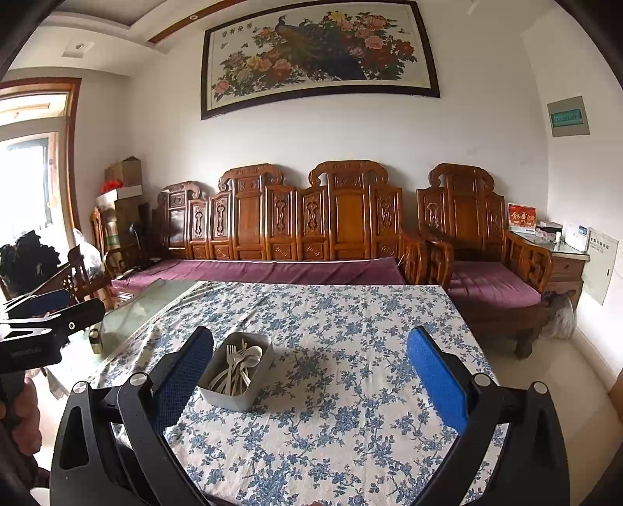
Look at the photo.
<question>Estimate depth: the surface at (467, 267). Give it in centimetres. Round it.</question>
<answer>122 cm</answer>
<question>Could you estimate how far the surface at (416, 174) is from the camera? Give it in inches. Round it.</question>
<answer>56 in</answer>
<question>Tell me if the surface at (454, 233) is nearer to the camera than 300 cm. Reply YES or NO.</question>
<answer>YES</answer>
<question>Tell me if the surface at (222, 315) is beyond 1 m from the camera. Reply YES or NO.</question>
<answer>NO</answer>
